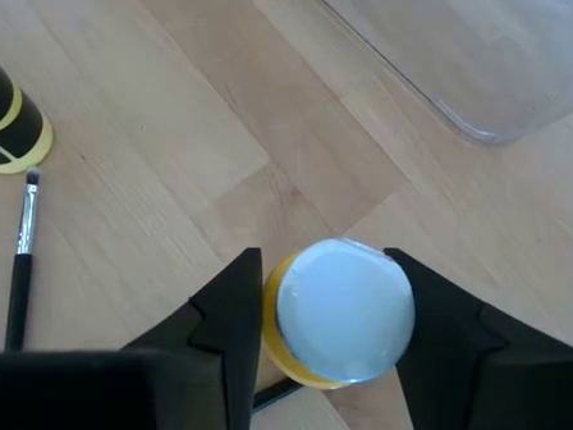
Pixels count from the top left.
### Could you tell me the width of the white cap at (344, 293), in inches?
Maybe 1.0 in.

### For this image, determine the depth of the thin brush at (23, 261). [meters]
Roughly 0.167 m from the viewpoint.

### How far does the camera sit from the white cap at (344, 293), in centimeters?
Its depth is about 7.8 cm.

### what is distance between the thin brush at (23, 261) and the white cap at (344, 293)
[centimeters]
Approximately 14.8 cm.

